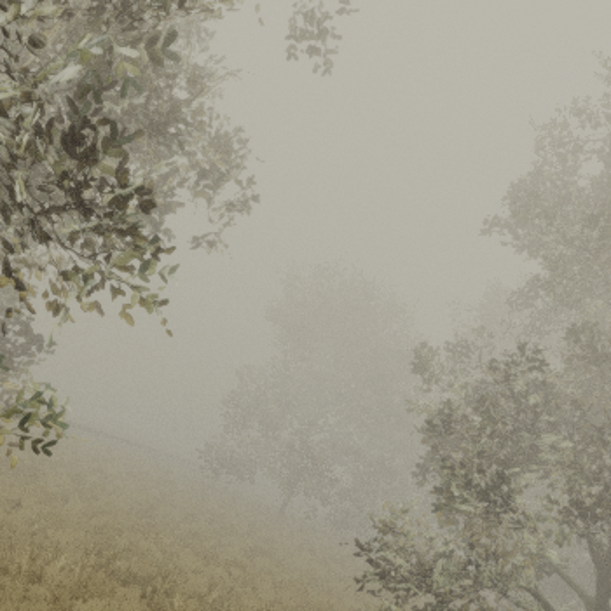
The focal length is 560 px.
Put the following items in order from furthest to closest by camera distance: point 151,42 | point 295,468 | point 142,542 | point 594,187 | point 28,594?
point 295,468
point 594,187
point 142,542
point 28,594
point 151,42

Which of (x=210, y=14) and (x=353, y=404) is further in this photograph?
(x=353, y=404)

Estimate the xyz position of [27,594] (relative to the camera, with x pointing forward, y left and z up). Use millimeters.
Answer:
(6891, 3815, -3964)

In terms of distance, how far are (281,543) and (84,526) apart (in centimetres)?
1116

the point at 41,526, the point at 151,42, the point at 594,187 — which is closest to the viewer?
the point at 151,42

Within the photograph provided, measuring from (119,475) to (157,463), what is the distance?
16.0m

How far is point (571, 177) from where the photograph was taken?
14.4 m

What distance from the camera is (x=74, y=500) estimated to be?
46.1 ft

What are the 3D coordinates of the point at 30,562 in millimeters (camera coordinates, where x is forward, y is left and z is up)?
(7617, 4127, -3874)

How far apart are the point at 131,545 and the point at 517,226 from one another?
12.8 metres

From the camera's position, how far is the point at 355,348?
34.6 meters

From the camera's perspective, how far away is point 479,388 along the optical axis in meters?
16.7

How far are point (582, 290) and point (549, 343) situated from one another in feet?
58.3

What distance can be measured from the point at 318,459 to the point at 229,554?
1613cm

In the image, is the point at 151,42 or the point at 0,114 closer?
the point at 0,114

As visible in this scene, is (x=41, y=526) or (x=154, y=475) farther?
(x=154, y=475)

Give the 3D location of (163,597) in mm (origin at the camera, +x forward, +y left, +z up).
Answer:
(8999, 2501, -5154)

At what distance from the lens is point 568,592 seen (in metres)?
23.2
